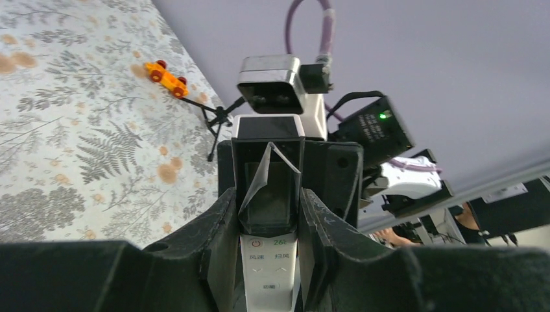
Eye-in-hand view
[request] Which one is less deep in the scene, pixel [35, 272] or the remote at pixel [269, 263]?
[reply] Pixel [35, 272]
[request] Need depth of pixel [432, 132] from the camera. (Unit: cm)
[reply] 78.7 cm
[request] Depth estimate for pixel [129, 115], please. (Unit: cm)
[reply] 58.1 cm
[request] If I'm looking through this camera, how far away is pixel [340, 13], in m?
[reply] 0.733 m
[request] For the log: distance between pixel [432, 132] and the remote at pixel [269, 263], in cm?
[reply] 79.2 cm
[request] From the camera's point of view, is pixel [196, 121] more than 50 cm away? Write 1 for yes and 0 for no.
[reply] 1
